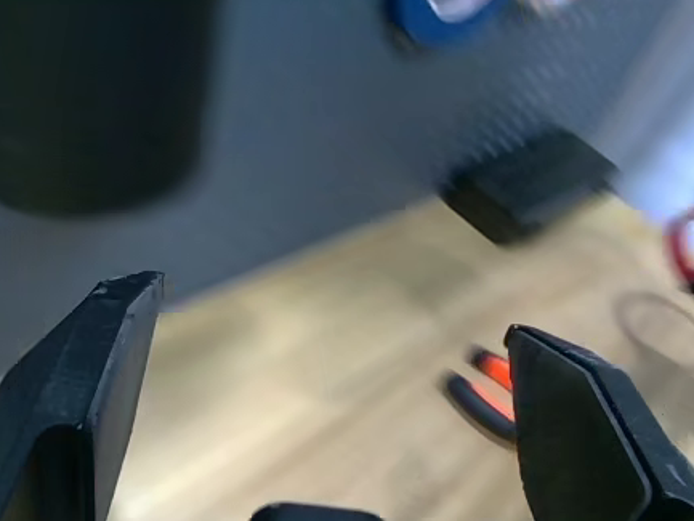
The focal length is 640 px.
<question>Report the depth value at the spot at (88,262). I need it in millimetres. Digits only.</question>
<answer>289</answer>
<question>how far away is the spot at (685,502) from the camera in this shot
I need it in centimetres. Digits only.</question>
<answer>8.0</answer>
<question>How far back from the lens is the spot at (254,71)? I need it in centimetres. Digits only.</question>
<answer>29.9</answer>
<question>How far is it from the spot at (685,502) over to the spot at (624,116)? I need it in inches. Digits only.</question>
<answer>30.6</answer>
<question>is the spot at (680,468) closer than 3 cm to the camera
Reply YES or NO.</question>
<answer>NO</answer>
